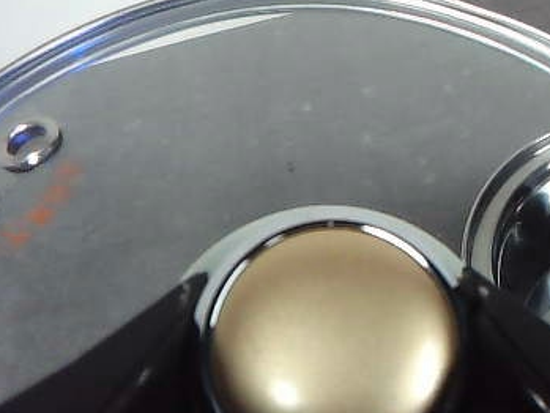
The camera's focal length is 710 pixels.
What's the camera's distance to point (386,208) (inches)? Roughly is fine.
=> 24 in
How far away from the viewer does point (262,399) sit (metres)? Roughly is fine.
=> 0.10 m
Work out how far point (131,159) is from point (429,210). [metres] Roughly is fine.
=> 0.31 m
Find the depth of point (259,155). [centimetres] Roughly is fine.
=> 69 cm
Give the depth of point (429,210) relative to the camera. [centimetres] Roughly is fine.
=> 59 cm
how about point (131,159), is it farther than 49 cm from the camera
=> yep
